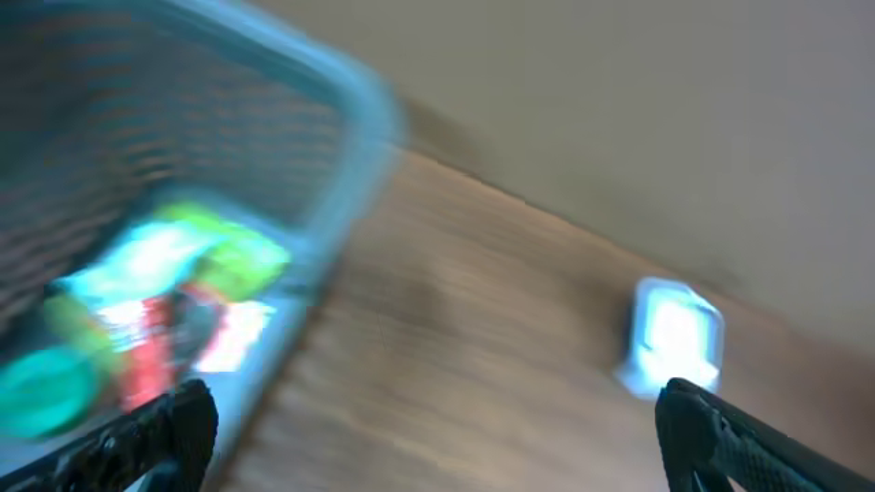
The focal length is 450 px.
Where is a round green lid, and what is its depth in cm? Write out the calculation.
Position in the image: (40, 390)
Endpoints: (49, 347), (49, 435)
Span in pixels = 435 − 347 = 88 px
Physical span ≈ 7.9 cm
Distance from the camera = focal length × physical span ÷ span in pixels = 450 × 7.9 ÷ 88 = 40.4 cm
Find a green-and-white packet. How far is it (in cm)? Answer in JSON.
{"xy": [172, 260], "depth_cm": 46.2}
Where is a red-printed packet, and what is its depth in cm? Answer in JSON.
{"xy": [163, 335], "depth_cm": 42.5}
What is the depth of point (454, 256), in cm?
59.8
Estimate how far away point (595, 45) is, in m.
0.425
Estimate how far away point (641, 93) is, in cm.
45.0
